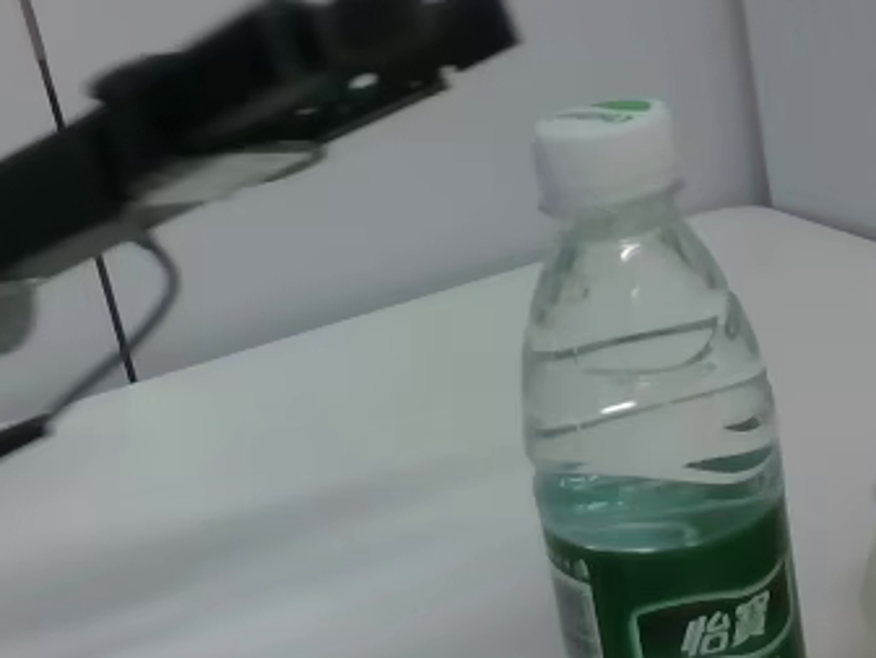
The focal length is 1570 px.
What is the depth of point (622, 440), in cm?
35.8
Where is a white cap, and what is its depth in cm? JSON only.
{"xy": [604, 154], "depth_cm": 34.1}
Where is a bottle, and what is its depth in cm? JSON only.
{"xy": [648, 401], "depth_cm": 35.4}
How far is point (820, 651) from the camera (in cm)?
45.5
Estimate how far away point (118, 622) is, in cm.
55.9
